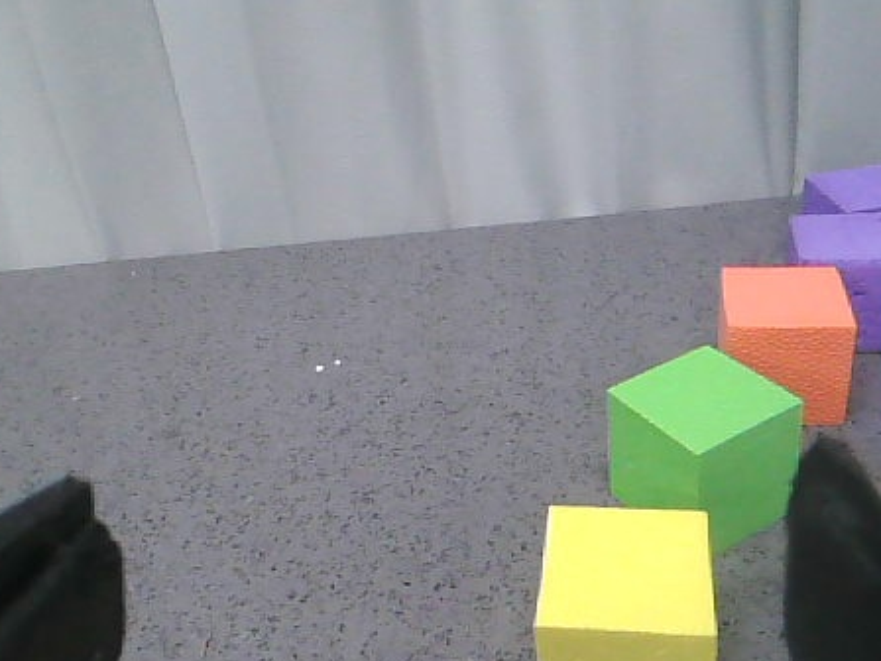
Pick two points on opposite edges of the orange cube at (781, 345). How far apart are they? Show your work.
Physical size ≈ 6.3 cm
Endpoints: (720, 345), (856, 345)
Apparent size = 856 − 720 = 136 px
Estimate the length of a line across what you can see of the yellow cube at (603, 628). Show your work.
Physical size ≈ 5.9 cm
Endpoints: (535, 626), (716, 632)
Apparent size = √((716 − 535)² + (632 − 626)²) = 181 px
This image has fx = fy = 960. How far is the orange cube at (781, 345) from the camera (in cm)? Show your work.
Distance = focal length × physical size / apparent size = 960 × 6.3 / 136 = 44.5 cm
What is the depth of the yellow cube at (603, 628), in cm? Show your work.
Distance = focal length × physical size / apparent size = 960 × 5.9 / 181 = 31.3 cm
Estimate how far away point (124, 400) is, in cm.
58.7
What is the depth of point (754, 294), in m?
0.49
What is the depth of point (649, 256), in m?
0.67
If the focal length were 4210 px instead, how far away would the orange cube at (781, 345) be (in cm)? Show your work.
Distance = focal length × physical size / apparent size = 4210 × 6.3 / 136 = 195.0 cm
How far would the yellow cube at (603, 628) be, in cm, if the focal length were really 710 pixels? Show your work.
Distance = focal length × physical size / apparent size = 710 × 5.9 / 181 = 23.1 cm
